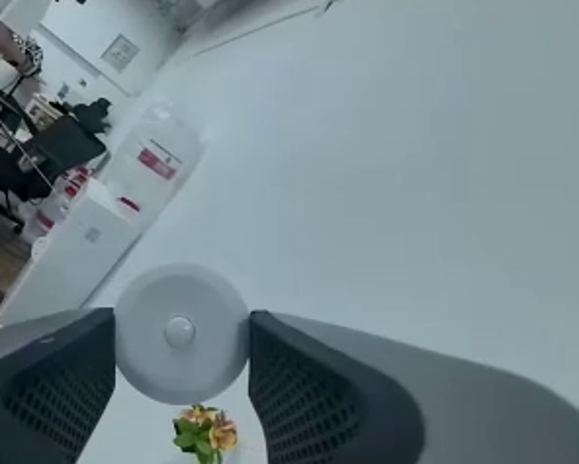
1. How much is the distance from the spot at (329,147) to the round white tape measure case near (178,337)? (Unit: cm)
69.1 centimetres
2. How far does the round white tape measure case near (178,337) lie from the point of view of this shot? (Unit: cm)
9.9 centimetres
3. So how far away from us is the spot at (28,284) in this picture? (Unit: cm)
92.5 centimetres
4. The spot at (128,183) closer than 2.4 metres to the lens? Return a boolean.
true
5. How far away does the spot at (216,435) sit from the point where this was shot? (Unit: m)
0.432 metres
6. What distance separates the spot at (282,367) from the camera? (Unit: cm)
8.7 centimetres
